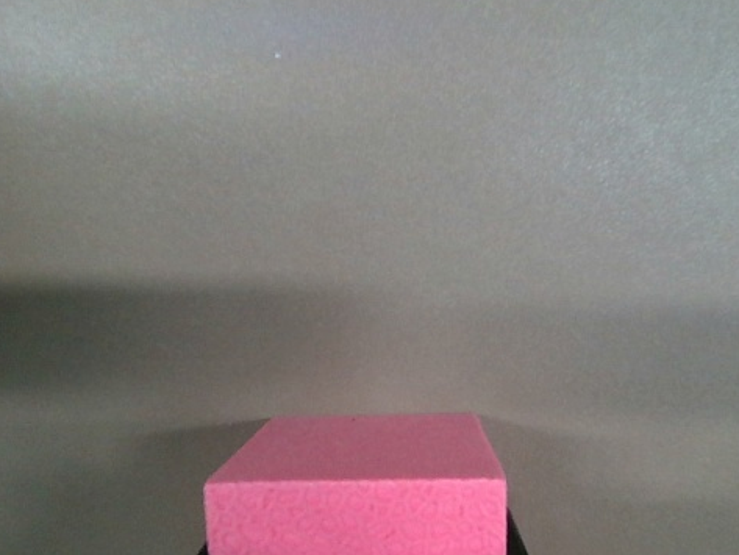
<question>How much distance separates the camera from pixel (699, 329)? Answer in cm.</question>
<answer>16.6</answer>
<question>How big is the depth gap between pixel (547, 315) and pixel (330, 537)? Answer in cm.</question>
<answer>4.6</answer>
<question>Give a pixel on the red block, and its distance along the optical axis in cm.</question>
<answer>(355, 521), 12.1 centimetres</answer>
